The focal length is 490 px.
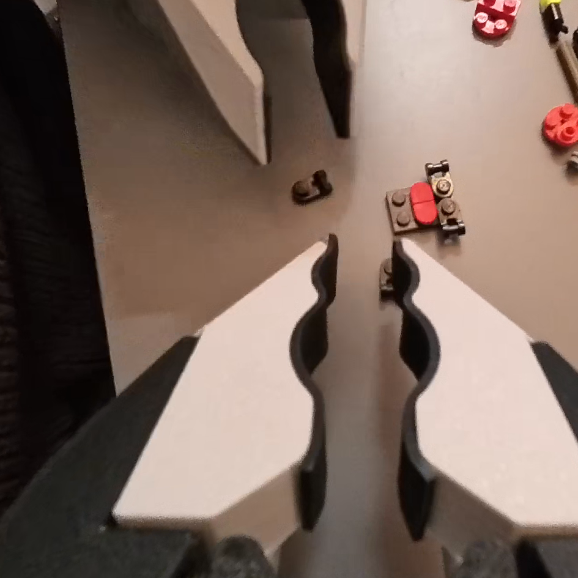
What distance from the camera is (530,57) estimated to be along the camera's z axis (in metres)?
0.182

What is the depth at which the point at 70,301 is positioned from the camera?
19.2 cm

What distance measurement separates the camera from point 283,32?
20.3 centimetres

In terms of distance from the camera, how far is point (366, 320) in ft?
0.560

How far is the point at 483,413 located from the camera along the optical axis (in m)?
0.075

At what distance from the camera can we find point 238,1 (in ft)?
0.686
